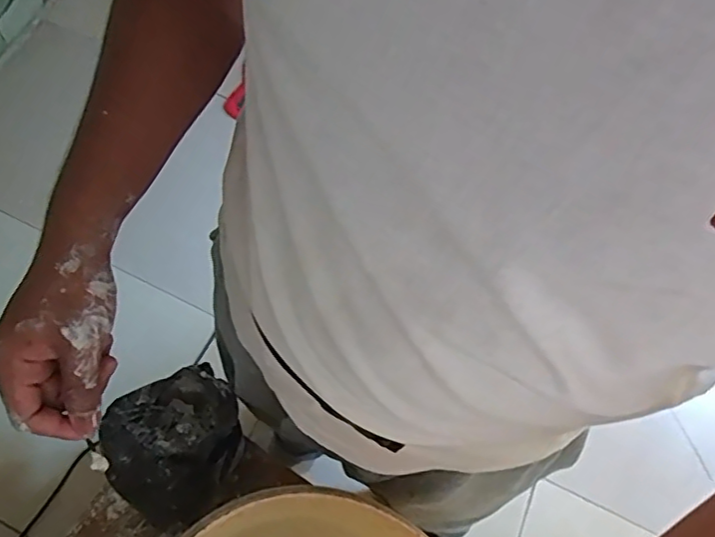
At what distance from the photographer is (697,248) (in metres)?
0.190

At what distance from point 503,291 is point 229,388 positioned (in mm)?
563

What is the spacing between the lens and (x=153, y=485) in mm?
698

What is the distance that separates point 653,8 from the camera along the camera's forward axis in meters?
0.160

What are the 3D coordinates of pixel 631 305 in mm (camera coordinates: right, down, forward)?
(94, 13, 226)

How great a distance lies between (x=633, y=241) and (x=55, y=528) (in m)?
1.277

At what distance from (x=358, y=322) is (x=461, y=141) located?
0.398 feet

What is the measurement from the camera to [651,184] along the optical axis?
18.4cm

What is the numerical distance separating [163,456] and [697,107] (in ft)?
2.257

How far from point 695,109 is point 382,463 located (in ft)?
1.290

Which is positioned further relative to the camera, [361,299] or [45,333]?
[45,333]

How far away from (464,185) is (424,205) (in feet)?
0.068

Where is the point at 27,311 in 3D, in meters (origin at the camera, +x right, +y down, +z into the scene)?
(-0.192, 0.025, 0.324)

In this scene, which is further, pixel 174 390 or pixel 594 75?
pixel 174 390

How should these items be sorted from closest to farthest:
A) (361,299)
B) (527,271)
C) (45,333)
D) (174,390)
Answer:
(527,271) → (361,299) → (45,333) → (174,390)

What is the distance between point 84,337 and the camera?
0.330 m

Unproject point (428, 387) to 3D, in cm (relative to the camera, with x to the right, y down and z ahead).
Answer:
(3.6, 6.2, 32.0)

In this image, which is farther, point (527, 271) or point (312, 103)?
point (312, 103)

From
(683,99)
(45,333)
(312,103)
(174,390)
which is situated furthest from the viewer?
(174,390)

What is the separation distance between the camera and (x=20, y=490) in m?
1.135

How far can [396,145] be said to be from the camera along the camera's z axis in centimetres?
23.1

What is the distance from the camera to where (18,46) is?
5.339 ft

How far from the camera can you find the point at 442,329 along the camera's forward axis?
0.284 meters
